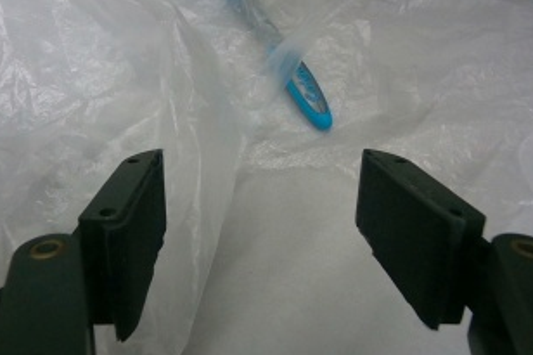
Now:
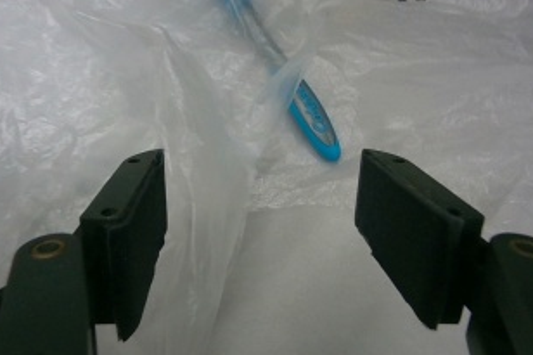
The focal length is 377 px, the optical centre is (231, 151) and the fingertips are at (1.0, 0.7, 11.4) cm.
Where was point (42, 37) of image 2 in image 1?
[52, 11]
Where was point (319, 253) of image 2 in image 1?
[311, 214]
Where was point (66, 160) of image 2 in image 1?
[74, 124]
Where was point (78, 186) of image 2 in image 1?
[85, 148]
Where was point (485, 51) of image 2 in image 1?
[472, 28]
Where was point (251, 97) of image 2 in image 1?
[253, 69]
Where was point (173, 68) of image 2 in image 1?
[182, 38]
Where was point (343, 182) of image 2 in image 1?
[334, 148]
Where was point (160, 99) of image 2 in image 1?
[166, 70]
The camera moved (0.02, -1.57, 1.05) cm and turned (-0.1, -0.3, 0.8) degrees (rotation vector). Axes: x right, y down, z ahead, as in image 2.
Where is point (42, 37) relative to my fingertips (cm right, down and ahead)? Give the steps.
Same point in image 1: (52, 11)
Lens distortion: small
With the camera's turn undone = (52, 11) rotated by (0.1, 0.3, -0.8) degrees = (52, 13)
Parallax in y = 13 - 37 = -24 px
Pixels from centre = 13 - 151 = -138 px
Depth = (focal length * move down - pixels from centre * move ahead) / parallax = (377 * (-1.57) - (-138) * 1.05) / (-24) = (-591.89 - (-144.9)) / (-24) = -446.99 / (-24) = 18.6 cm
Right of the camera = (x - centre x) * depth / focal length = (42 - 231) * 18.6 / 377 = -9.3 cm
Down from the camera = (y - centre y) * depth / focal length = (37 - 151) * 18.6 / 377 = -5.6 cm
Offset = (right, down, depth) - fingertips = (-9.3, -5.6, 18.6) - (1.0, 0.7, 11.4) = (-10.3, -6.3, 7.2) cm
Between the fingers? no
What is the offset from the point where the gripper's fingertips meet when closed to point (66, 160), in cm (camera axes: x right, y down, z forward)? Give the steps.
Same point in image 1: (74, 124)
Lens distortion: small
With the camera's turn undone = (74, 124) rotated by (0.1, 0.3, -0.8) degrees = (76, 126)
Parallax in y = 126 - 160 = -34 px
Pixels from centre = 126 - 151 = -25 px
Depth = (focal length * move down - pixels from centre * move ahead) / parallax = (377 * (-1.57) - (-25) * 1.05) / (-34) = (-591.89 - (-26.25)) / (-34) = -565.64 / (-34) = 16.6 cm
Right of the camera = (x - centre x) * depth / focal length = (66 - 231) * 16.6 / 377 = -7.3 cm
Down from the camera = (y - centre y) * depth / focal length = (160 - 151) * 16.6 / 377 = 0.4 cm
Offset = (right, down, depth) - fingertips = (-7.3, 0.4, 16.6) - (1.0, 0.7, 11.4) = (-8.3, -0.3, 5.2) cm
Between the fingers? no
